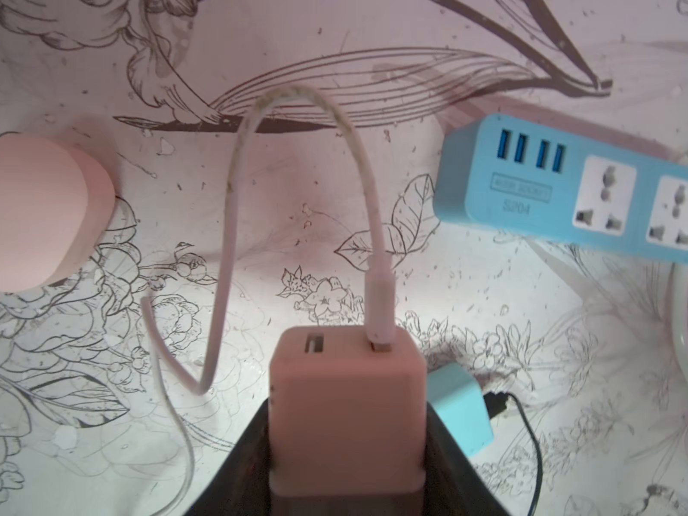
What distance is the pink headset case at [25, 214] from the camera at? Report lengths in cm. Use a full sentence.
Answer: The distance between the lens and the pink headset case at [25, 214] is 11.2 cm.
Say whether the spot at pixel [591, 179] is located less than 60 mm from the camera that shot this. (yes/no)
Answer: no
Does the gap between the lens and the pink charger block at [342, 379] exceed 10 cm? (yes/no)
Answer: no
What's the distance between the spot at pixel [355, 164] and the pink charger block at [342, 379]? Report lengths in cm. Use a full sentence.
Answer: The real-world distance between the spot at pixel [355, 164] and the pink charger block at [342, 379] is approximately 11.2 cm.
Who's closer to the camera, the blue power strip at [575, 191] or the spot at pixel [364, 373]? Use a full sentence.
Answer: Of the blue power strip at [575, 191] and the spot at pixel [364, 373], the shallower in depth is the spot at pixel [364, 373].
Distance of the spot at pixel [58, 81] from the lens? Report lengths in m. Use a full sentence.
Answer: The camera sees the spot at pixel [58, 81] at a depth of 0.128 m.
